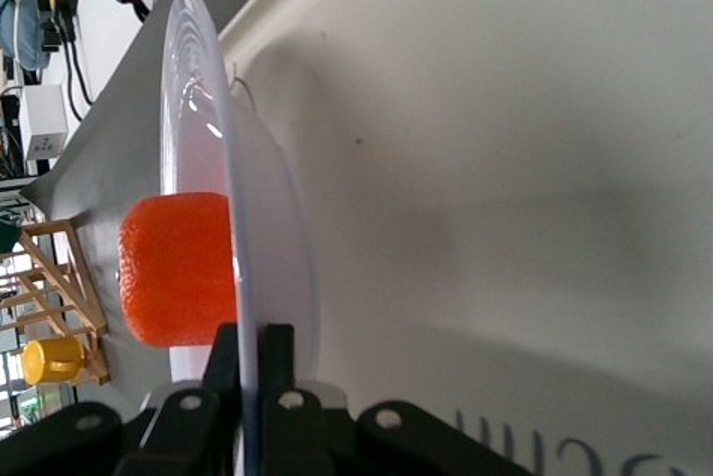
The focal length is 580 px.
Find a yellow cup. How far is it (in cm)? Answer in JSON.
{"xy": [48, 361], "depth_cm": 87.9}
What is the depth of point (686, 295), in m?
0.129
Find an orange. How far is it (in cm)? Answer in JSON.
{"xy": [173, 234], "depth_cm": 21.4}
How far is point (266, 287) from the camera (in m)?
0.154
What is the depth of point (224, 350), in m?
0.146
